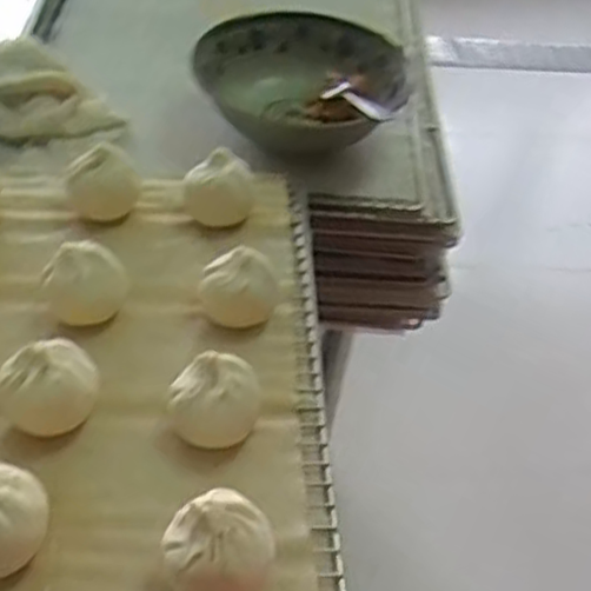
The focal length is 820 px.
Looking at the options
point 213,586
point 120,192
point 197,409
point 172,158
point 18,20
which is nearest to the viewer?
point 213,586

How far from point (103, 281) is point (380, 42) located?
1.289 ft

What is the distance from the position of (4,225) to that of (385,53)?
386mm

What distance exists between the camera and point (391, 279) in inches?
29.68

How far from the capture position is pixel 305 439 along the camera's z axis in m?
0.48

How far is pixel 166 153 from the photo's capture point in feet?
2.48

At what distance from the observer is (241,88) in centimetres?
76.9

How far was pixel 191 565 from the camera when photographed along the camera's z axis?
0.38 m

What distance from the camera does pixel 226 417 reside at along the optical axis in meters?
0.46

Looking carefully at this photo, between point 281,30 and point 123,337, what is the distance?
1.293 ft

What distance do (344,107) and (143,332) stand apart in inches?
12.25

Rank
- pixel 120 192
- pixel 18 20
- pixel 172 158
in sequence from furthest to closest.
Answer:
pixel 18 20
pixel 172 158
pixel 120 192

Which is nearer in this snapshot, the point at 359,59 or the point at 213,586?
the point at 213,586

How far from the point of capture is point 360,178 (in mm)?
749

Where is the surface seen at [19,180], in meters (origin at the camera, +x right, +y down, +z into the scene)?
(-0.214, -0.089, 0.638)

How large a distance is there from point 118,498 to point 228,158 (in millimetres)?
269

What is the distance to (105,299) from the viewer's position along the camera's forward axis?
20.78 inches

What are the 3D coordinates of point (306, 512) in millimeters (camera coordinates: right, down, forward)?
(6, 119, 447)

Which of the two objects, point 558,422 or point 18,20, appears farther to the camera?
point 558,422

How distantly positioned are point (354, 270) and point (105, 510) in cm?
37.6

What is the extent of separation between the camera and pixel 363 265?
2.444 feet

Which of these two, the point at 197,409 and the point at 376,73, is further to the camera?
the point at 376,73

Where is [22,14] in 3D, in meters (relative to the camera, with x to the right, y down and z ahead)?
(-0.280, -0.289, 0.852)
